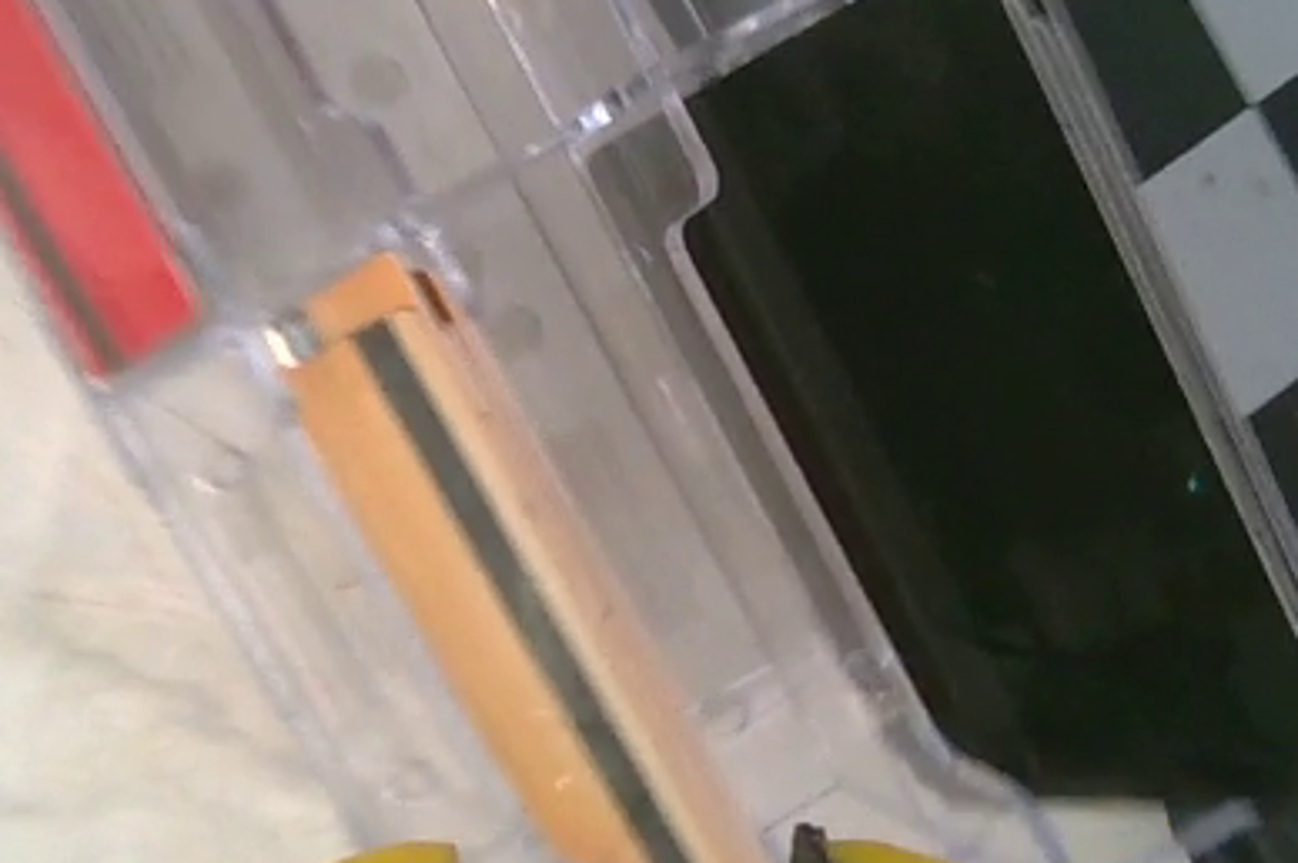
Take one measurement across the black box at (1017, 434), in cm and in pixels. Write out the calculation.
True span ≈ 8.9 cm
Endpoints: (824, 20), (1194, 811)
Apparent span = sqrt((1194 - 824)^2 + (811 - 20)^2) = 873 px
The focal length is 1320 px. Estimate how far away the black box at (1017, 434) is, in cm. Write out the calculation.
Depth = focal length * true span / apparent span = 1320 * 8.9 / 873 = 13.5 cm
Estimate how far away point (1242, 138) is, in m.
0.198
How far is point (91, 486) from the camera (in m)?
0.211
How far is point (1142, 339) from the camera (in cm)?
11.9
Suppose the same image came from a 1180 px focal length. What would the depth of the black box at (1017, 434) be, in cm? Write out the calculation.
Depth = focal length * true span / apparent span = 1180 * 8.9 / 873 = 12.0 cm
